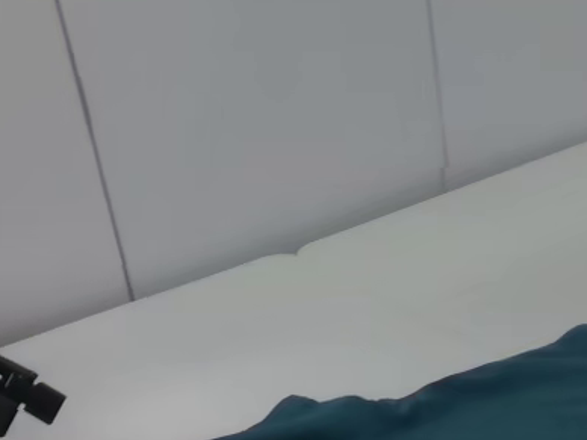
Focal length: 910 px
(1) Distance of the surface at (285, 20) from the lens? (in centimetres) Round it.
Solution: 87 cm.
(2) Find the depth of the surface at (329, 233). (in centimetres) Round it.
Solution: 96 cm.
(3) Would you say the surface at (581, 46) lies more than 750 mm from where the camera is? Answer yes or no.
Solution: Yes.
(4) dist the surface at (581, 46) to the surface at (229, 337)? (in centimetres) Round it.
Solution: 57 cm.
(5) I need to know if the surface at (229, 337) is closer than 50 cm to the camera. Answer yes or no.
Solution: No.
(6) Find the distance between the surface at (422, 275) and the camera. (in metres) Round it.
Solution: 0.82 m.
